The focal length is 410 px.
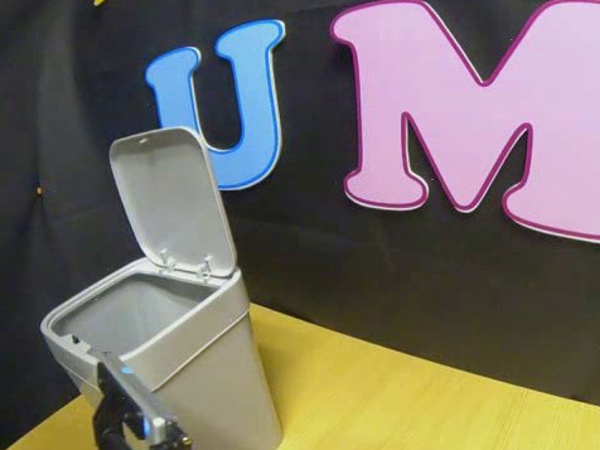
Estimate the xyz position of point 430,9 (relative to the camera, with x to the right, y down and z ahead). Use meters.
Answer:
(0.114, -0.281, 0.375)

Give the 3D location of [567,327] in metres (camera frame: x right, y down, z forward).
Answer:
(0.332, 0.136, 0.408)

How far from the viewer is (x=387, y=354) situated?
2.151 feet

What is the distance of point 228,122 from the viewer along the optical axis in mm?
640

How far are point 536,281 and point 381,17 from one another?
41.0 cm

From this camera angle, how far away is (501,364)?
508 millimetres

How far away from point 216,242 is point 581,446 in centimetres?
56.3

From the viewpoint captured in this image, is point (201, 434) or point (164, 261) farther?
point (164, 261)

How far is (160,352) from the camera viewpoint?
0.35 m

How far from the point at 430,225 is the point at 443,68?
0.719 ft

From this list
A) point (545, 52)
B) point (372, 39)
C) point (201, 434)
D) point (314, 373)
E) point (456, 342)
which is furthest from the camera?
point (314, 373)

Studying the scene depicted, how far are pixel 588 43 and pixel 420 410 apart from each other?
58.3 centimetres

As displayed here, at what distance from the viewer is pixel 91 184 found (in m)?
0.96

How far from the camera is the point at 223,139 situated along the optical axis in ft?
2.17

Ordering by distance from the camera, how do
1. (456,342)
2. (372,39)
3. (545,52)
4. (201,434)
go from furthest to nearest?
(456,342) > (372,39) > (201,434) > (545,52)

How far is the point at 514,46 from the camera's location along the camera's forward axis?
0.33 metres

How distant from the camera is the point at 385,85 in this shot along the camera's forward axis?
44.4 cm

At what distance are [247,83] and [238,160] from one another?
14.4 cm

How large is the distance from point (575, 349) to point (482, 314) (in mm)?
143

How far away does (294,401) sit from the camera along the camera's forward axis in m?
0.58

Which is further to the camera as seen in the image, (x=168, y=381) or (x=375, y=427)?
(x=375, y=427)

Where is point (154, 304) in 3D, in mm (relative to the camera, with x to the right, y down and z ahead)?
(-217, 115, 554)

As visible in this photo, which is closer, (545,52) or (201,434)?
(545,52)
